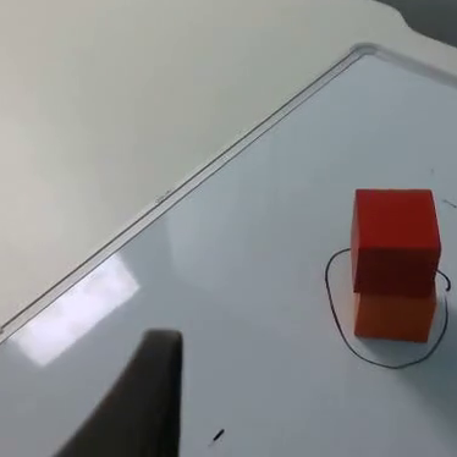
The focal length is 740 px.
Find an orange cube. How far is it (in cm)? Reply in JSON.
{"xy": [381, 317], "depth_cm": 50.1}
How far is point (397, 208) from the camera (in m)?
0.473
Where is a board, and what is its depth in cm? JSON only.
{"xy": [221, 266], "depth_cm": 57.8}
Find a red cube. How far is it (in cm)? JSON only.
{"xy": [396, 237], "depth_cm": 45.6}
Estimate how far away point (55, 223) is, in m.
0.630
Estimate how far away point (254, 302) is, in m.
0.550
